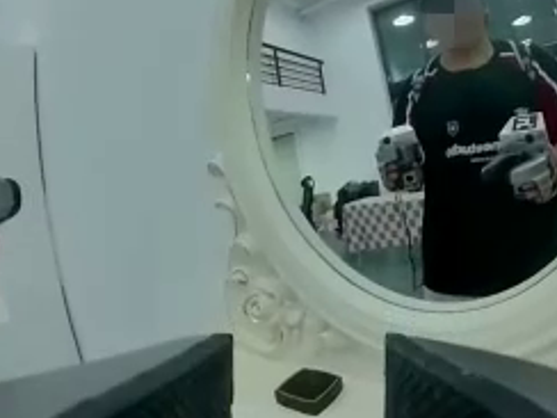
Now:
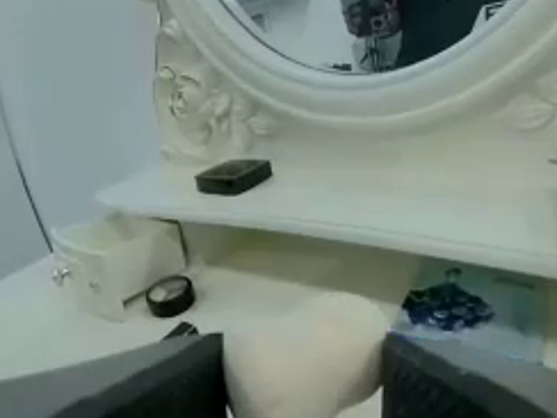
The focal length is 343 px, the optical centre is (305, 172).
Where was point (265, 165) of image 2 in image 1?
[337, 382]
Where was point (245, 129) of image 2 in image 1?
[315, 340]
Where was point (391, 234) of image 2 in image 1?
out of view
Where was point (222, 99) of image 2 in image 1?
[294, 312]
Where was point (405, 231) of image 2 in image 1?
out of view
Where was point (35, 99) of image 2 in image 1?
[90, 241]
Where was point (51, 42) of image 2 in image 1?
[113, 199]
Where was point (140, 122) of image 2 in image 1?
[203, 299]
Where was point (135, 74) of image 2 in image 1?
[202, 258]
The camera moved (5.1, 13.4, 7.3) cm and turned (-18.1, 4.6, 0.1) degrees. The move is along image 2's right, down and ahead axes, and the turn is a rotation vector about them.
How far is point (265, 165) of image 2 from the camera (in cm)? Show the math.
In image 1: (337, 382)
Lens distortion: too large to triangulate
Depth by eye ≈ 38.1 cm
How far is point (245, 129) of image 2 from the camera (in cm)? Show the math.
In image 1: (315, 340)
Lens distortion: too large to triangulate
Depth by eye ≈ 42.2 cm
